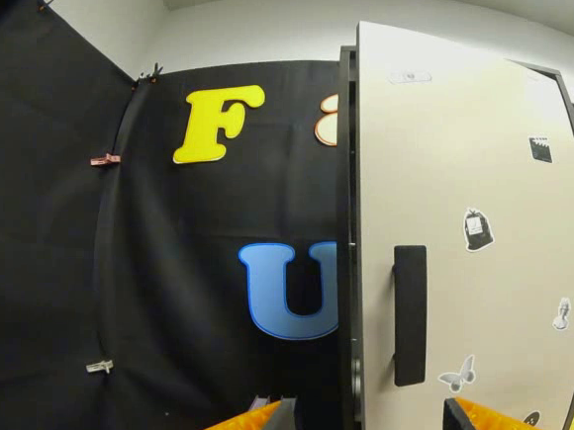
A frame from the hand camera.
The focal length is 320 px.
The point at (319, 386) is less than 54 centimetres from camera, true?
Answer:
Nope.
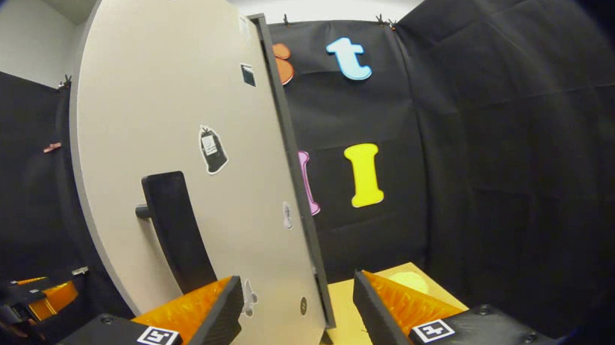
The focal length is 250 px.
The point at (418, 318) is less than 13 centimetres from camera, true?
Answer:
Yep.
